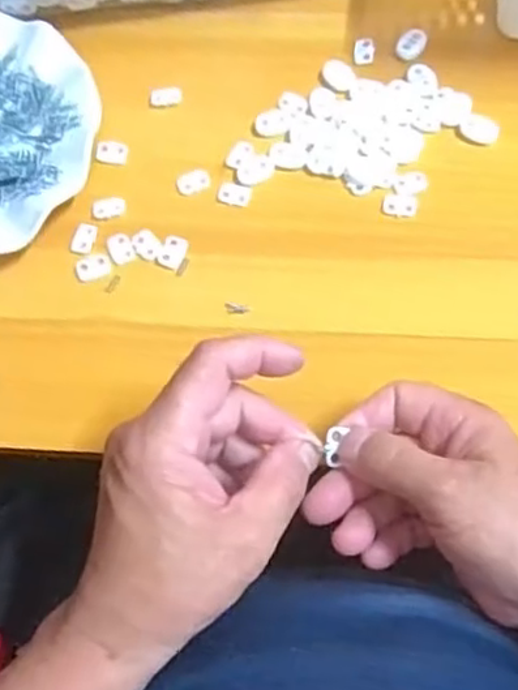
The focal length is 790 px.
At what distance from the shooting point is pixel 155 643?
0.309 metres

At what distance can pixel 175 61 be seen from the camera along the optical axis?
1.713 feet

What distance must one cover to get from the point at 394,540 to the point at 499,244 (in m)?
0.181

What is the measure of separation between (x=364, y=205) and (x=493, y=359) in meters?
0.119

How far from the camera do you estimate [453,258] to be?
0.442 m

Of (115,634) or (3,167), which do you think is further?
(3,167)

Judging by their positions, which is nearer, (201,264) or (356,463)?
(356,463)

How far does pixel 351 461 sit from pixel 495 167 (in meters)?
0.211

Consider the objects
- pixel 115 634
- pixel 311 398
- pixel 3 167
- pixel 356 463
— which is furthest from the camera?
pixel 3 167

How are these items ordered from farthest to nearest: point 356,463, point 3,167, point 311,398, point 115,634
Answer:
point 3,167 → point 311,398 → point 356,463 → point 115,634

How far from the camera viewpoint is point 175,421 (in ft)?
1.043

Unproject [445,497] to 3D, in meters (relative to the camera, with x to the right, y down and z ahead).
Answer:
(0.076, 0.062, 0.315)

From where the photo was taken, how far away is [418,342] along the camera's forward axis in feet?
1.414

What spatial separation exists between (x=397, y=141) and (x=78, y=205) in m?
0.193

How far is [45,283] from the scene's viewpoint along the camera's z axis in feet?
1.544

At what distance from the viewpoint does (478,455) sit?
32.8 centimetres

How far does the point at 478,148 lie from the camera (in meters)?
0.466

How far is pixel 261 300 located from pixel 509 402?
0.486 feet

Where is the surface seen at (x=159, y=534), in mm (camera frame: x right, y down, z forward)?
(-38, 73, 308)

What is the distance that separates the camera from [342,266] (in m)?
0.451

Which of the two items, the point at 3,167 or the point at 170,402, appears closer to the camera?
the point at 170,402

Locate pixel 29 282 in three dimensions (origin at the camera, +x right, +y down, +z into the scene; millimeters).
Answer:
(-130, -35, 473)

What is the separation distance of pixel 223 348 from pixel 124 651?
0.124m
